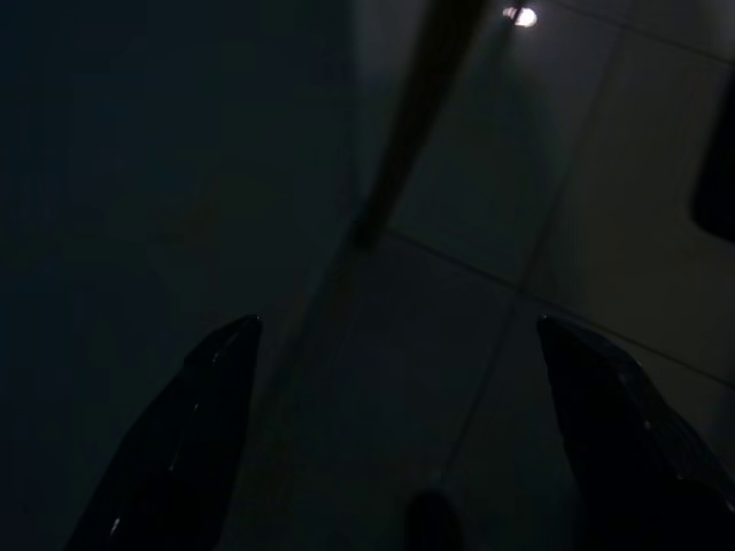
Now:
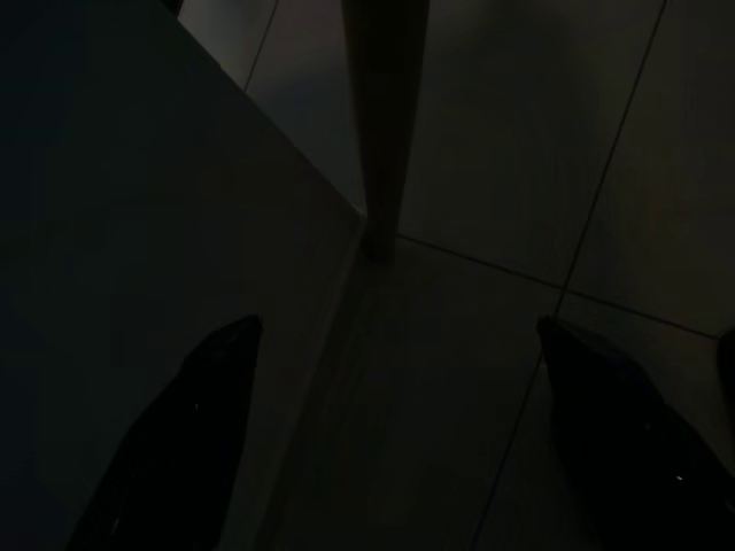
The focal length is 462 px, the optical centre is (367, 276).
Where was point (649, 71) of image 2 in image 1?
[589, 130]
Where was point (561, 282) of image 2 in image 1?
[519, 283]
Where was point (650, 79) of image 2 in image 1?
[590, 136]
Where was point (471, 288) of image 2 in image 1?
[442, 279]
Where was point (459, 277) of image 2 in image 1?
[433, 268]
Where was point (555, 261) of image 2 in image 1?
[515, 264]
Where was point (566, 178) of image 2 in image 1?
[526, 199]
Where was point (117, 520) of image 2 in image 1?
on the gripper
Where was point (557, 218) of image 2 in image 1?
[518, 229]
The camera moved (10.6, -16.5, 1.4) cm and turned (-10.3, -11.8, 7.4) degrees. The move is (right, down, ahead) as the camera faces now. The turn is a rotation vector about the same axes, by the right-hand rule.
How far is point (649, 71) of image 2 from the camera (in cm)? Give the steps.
Same point in image 1: (589, 130)
Lens distortion: small
Without the rotation = (589, 130) rotated by (10.3, 11.8, -7.4) degrees = (717, -39)
Parallax in y = -39 - 71 = -110 px
Pixels from centre = -39 - 276 = -315 px
Depth = (focal length * move down - pixels from centre * move ahead) / parallax = (462 * (-16.5) - (-315) * 1.4) / (-110) = (-7623 - (-441)) / (-110) = -7182 / (-110) = 65.3 cm
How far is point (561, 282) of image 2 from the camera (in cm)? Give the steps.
Same point in image 1: (519, 283)
Lens distortion: small
Without the rotation = (519, 283) rotated by (10.3, 11.8, -7.4) degrees = (632, 167)
Parallax in y = 167 - 282 = -115 px
Pixels from centre = 167 - 276 = -109 px
Depth = (focal length * move down - pixels from centre * move ahead) / parallax = (462 * (-16.5) - (-109) * 1.4) / (-115) = (-7623 - (-152.6)) / (-115) = -7470.4 / (-115) = 65.0 cm
